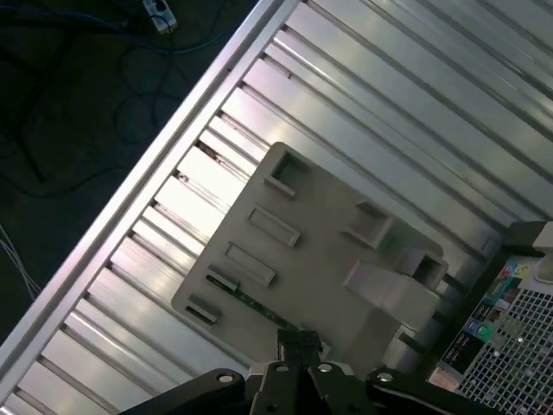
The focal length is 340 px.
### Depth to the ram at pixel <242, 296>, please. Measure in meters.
Looks like 0.349 meters.

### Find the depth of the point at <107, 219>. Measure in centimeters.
Maybe 35.9 centimeters.

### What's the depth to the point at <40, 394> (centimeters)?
The camera is 35.2 centimeters from the point at <40, 394>.

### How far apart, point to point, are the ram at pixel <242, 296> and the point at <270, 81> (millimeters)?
approx 231 millimeters

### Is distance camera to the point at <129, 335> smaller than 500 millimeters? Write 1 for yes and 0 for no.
1

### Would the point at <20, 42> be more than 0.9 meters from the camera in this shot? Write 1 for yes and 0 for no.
1

